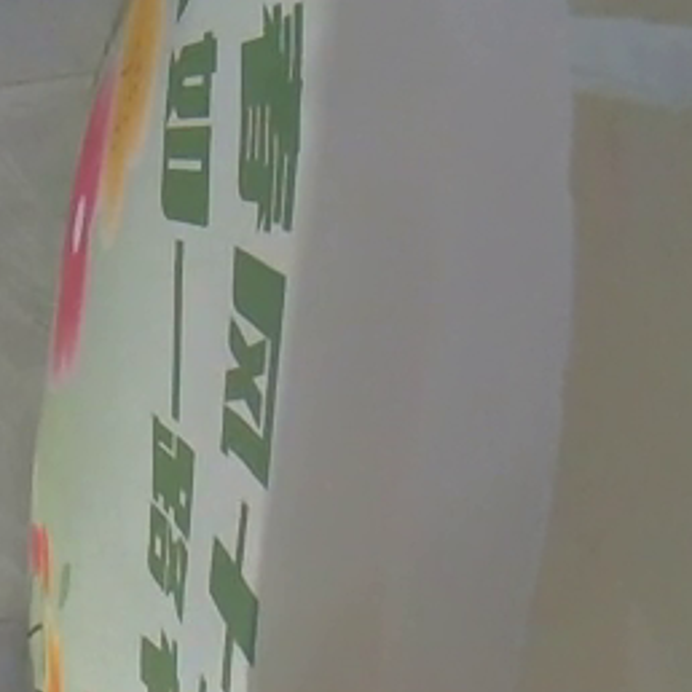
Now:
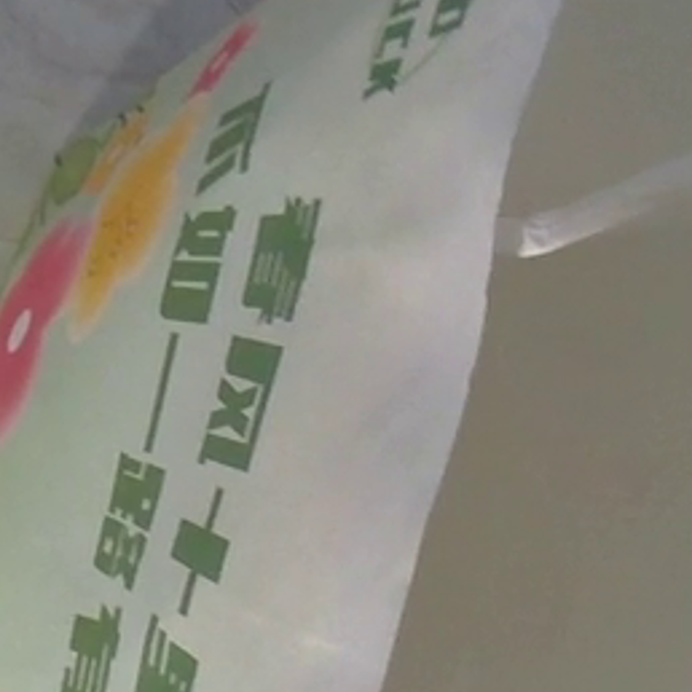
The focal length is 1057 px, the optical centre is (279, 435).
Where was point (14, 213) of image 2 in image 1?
[98, 38]
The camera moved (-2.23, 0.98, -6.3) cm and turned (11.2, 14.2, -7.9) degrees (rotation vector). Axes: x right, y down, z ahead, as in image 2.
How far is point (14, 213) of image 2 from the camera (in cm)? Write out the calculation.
In image 1: (98, 38)
Lens distortion: small
Without the rotation = (98, 38) rotated by (-11.2, -14.2, 7.9) degrees = (-126, 203)
Shift in x = -126 - 14 = -140 px
Pixels from centre = -126 - 279 = -405 px
Depth = (focal length · move right - pixels from centre · move ahead) / shift = (1057 · (-2.23) - (-405) · (-6.3)) / (-140) = (-2357.11 - 2551.5) / (-140) = -4908.61 / (-140) = 35.1 cm
